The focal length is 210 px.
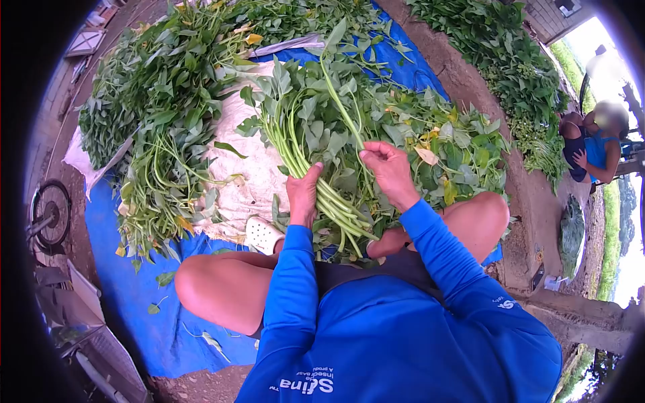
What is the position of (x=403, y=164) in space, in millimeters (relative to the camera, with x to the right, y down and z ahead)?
(117, -81, 373)

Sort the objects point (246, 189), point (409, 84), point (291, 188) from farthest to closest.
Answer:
1. point (409, 84)
2. point (246, 189)
3. point (291, 188)

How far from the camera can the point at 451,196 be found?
24.96 inches

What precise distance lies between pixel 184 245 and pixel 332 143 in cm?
72.0

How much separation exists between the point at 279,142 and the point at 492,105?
90.9 centimetres

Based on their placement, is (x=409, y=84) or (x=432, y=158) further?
(x=409, y=84)

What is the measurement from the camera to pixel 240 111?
767 mm

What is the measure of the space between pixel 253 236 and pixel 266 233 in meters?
0.056

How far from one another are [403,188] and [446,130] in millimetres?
483

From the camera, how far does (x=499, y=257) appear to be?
2.875 ft

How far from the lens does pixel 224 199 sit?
2.307 ft

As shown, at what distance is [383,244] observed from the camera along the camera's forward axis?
68.0 cm

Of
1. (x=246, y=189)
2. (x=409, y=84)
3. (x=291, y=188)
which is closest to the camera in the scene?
(x=291, y=188)

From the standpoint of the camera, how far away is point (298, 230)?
0.424 meters

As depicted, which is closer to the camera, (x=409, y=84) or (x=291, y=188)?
(x=291, y=188)

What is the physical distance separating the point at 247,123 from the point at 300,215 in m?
0.367

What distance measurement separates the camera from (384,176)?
0.374 meters

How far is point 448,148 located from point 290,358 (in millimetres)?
731

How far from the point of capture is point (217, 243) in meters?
0.687

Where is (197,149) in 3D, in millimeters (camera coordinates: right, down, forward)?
(-583, -238, 666)

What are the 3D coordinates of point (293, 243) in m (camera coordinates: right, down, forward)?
(-0.099, 0.074, 0.416)

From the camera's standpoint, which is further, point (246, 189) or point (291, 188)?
point (246, 189)

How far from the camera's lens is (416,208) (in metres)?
0.374
